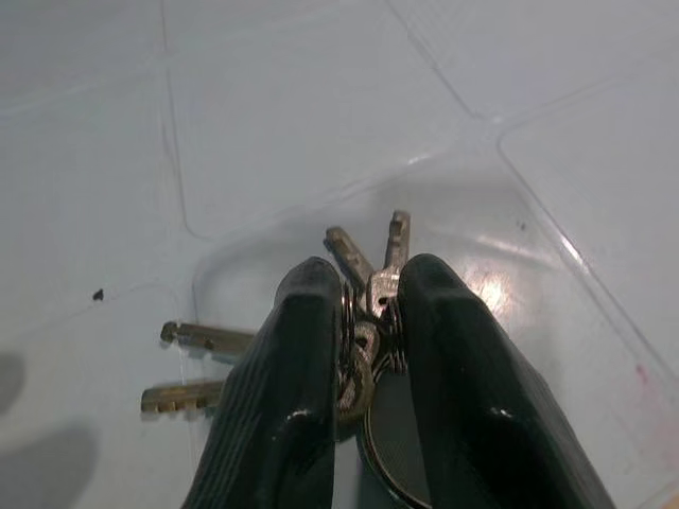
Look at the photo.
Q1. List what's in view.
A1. Two dark gripper fingers, several metal keys, metal rings, a round dark disc with a metallic rim, and a pale glossy surface.

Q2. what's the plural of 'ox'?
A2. Oxen

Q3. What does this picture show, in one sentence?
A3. A gripper with two dark fingers is positioned around a bunch of keys lying on a shiny, pale surface.

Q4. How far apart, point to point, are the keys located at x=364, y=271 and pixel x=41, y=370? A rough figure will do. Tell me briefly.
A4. Roughly 0.09 m.

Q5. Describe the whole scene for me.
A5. Two dark gripper fingers reach in from the bottom of the frame over a bunch of metal keys on rings. The keys lie on a pale, glossy surface marked with curved and straight lines, with a round dark disc attached near the rings. There is a bright glare spot to the right and a small dark speck on the left.

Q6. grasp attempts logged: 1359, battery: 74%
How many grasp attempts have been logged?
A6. 1359 grasp attempts have been logged.

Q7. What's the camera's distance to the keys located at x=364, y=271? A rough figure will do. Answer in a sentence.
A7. It's roughly 0.13 m from the lens.

